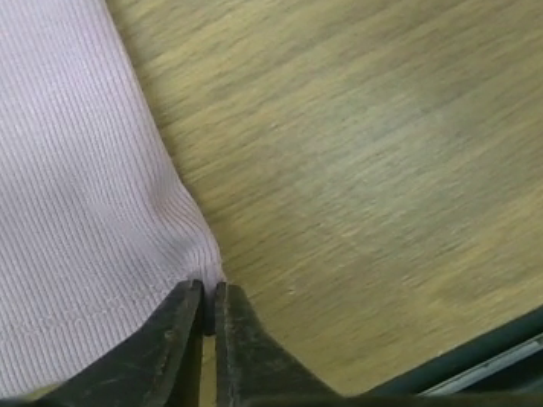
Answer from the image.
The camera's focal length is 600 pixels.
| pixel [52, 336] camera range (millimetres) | 151 |
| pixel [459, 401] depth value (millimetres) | 35 |
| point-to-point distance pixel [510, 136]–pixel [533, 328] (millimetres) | 58 |
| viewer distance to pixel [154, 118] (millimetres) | 144 |
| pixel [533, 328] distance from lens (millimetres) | 175 |
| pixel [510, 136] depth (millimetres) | 158 |
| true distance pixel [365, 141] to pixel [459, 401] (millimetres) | 122 |
